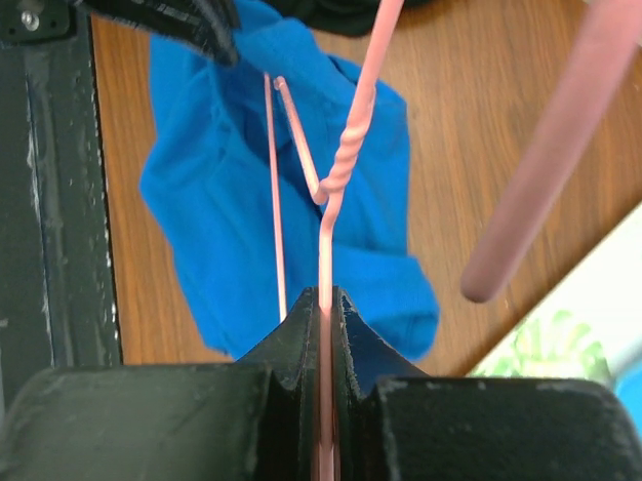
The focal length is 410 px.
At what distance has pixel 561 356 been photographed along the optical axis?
312 millimetres

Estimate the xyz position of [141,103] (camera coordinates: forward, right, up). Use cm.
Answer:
(36.7, -16.2, 12.4)

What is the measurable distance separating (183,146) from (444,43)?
234 mm

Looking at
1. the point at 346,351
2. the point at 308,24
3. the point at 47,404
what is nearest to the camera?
the point at 47,404

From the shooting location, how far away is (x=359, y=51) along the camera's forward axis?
13.63 inches

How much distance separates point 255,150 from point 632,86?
0.308 metres

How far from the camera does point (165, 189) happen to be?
1.081 ft

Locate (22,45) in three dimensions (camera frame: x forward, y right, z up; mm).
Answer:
(377, -275, 179)

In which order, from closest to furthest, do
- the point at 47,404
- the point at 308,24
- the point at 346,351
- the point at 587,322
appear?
the point at 47,404, the point at 346,351, the point at 587,322, the point at 308,24

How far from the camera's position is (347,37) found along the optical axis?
1.142 feet

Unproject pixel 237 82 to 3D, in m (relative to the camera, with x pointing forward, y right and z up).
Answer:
(0.315, -0.065, 0.122)

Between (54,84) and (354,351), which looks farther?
(54,84)

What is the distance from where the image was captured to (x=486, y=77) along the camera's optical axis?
1.093ft

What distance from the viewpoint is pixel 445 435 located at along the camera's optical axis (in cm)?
3.0

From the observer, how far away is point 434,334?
1.043ft

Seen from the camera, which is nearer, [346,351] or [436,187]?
[346,351]

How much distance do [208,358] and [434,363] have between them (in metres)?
0.192

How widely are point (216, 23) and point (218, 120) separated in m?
0.132

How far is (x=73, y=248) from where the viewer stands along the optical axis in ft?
1.196

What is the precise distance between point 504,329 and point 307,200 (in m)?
0.191

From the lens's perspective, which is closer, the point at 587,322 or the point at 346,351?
the point at 346,351

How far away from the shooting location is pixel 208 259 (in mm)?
332

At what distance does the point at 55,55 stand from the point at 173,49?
0.131 meters
